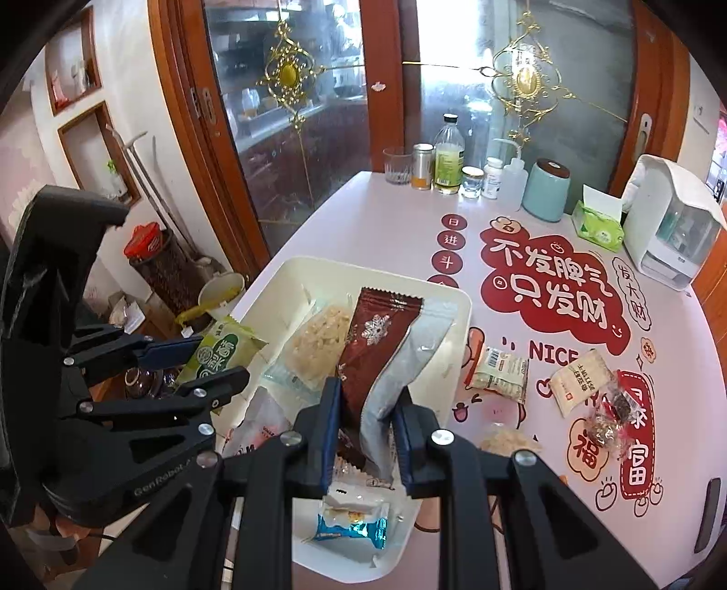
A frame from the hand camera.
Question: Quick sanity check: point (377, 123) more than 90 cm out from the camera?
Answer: Nope.

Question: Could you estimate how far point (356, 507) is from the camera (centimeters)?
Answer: I'd say 22.0 cm.

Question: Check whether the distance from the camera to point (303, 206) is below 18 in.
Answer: Nope.

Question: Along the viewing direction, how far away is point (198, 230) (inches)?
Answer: Depth: 46.0 in.

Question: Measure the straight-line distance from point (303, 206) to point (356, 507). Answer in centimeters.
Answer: About 97.1 cm, straight-line.

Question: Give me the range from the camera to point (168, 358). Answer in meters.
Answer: It's 0.145 m away.

